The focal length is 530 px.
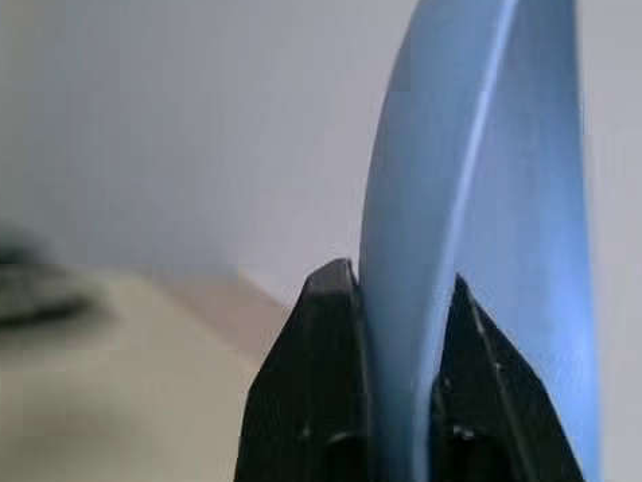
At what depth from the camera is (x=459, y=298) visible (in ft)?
0.234

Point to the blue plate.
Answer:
(486, 190)

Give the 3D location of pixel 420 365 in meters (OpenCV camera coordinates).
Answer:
(0.011, 0.014, 0.061)

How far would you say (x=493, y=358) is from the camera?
0.209 ft

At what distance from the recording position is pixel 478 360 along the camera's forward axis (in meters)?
0.063

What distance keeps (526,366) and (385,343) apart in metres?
0.018

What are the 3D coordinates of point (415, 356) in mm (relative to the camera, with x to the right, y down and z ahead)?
(11, 13, 61)

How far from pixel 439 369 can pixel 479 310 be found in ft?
0.041

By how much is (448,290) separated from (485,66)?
0.090 ft

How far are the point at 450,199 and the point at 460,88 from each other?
1.4 cm

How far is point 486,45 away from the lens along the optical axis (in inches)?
2.55

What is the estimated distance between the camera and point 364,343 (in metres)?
0.066

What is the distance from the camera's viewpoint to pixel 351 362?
0.206 feet

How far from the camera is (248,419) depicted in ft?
0.198

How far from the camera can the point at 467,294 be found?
0.072 meters
